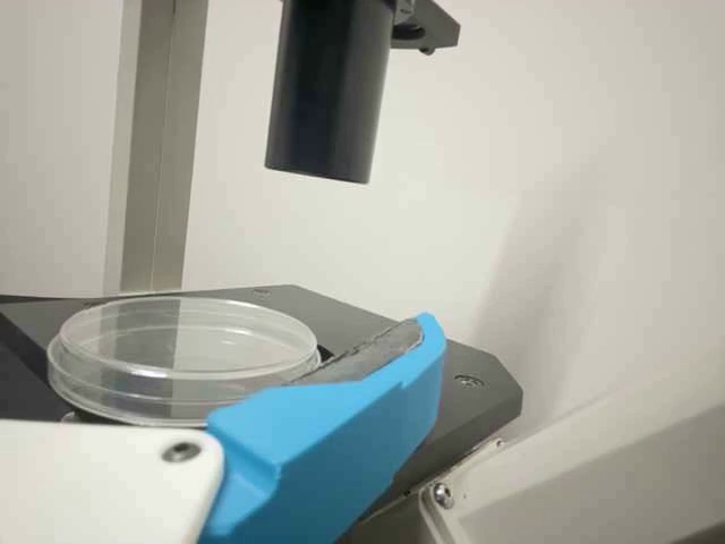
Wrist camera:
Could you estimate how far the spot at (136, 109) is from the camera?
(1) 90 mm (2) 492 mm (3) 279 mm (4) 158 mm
(3)
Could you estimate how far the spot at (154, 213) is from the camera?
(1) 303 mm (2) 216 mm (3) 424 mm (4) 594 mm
(1)
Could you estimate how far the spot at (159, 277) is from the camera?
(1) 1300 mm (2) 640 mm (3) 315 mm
(3)
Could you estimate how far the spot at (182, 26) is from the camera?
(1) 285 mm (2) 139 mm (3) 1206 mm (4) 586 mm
(1)
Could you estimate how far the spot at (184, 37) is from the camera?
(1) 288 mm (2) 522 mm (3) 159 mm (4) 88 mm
(1)
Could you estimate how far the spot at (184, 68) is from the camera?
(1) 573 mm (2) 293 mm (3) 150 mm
(2)
